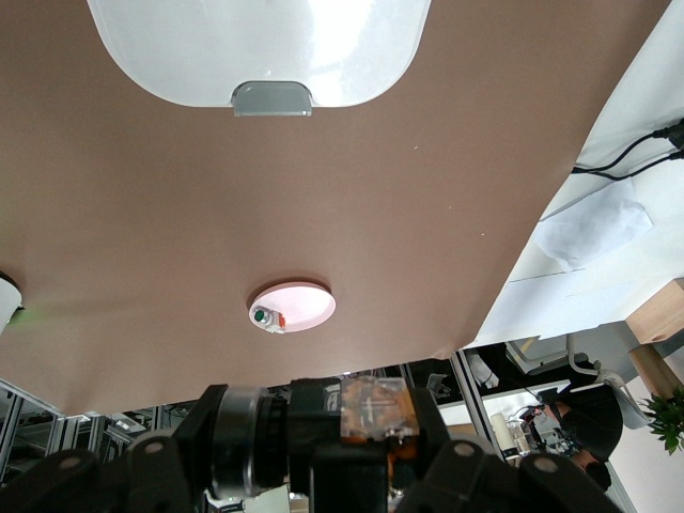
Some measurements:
<question>What's the distance from my viewpoint to the surface at (x=109, y=45)? Report lengths in cm.</question>
<answer>29</answer>
<question>Distance between the surface at (x=65, y=321) and the surface at (x=197, y=246) please
Report lengths in cm.</question>
<answer>33</answer>
<question>Checking: how far is the surface at (x=415, y=251) from the surface at (x=575, y=242)? Report lengths in cm.</question>
<answer>37</answer>
<question>Please report the distance between the lens and the surface at (x=197, y=246). Report lengths in cm.</question>
<answer>69</answer>
